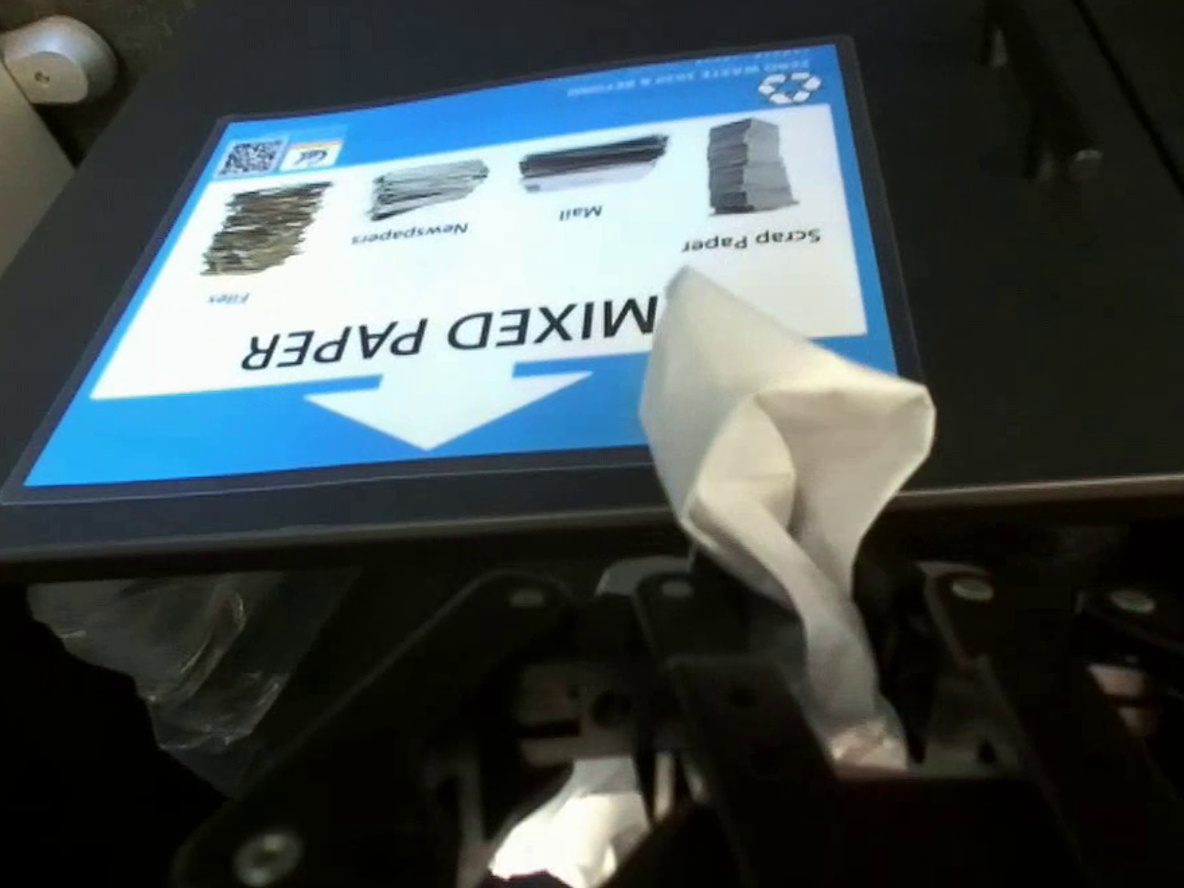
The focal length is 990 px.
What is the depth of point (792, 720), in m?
0.093
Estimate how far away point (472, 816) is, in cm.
11.7
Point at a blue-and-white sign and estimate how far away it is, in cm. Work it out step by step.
Position in the image: (393, 312)
Edge pixels: (112, 329), (872, 223)
Size in pixels = √((872 - 112)² + (329 - 223)²) = 767 px
Physical size ≈ 27.8 cm
Depth = focal length · physical size / size in pixels = 990 · 27.8 / 767 = 35.9 cm
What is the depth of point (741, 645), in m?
0.115
